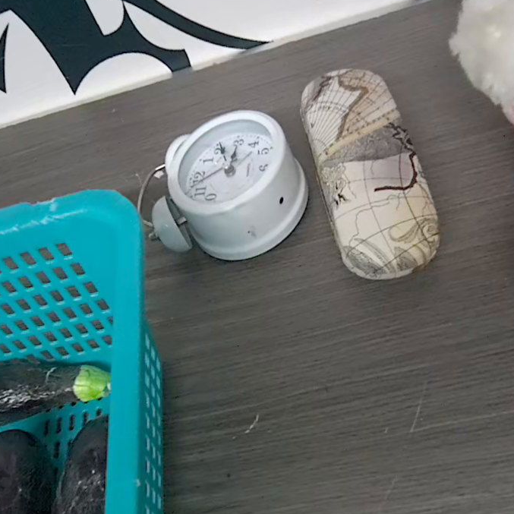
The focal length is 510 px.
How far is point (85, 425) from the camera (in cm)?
29.4
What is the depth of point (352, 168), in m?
0.30
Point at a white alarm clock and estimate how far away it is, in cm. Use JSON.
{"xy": [233, 204], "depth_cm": 30.4}
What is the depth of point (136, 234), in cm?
24.0
